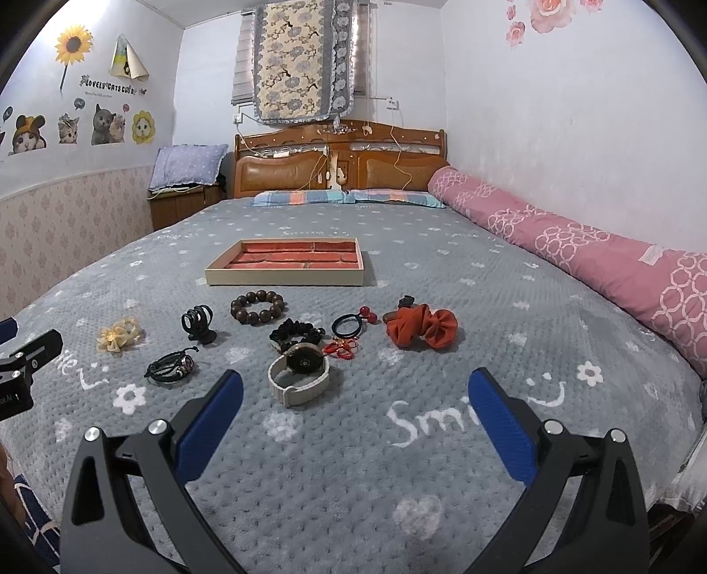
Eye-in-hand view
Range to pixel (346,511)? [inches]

About 6.0 inches

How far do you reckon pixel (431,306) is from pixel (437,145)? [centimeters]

About 212.1 centimeters

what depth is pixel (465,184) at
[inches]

About 62.8 inches

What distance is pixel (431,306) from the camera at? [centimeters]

About 46.0 centimeters

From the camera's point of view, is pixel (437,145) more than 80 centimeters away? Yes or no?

Yes

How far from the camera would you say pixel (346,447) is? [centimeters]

About 21.0 centimeters

